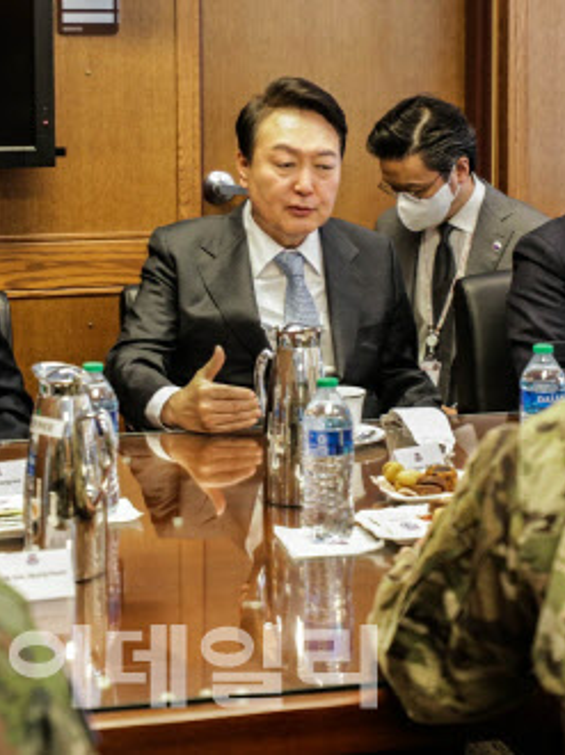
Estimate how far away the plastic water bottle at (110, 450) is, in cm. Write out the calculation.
Edges: (88, 363), (117, 518)
Physical size ≈ 24.7 cm
Size in pixels = sqrt((117 - 88)^2 + (518 - 363)^2) = 158 px
Focal length ≈ 1350 px
Distance from the camera = focal length * physical size / size in pixels = 1350 * 24.7 / 158 = 211.0 cm
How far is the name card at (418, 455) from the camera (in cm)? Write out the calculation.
Edges: (391, 459), (445, 453)
Physical size ≈ 8.8 cm
Size in pixels = sqrt((445 - 391)^2 + (459 - 453)^2) = 54 px
Distance from the camera = focal length * physical size / size in pixels = 1350 * 8.8 / 54 = 220.0 cm
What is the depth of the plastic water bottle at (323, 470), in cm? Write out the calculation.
Edges: (327, 376), (326, 544)
Physical size ≈ 24.4 cm
Size in pixels = sqrt((327 - 326)^2 + (544 - 376)^2) = 168 px
Distance from the camera = focal length * physical size / size in pixels = 1350 * 24.4 / 168 = 196.1 cm
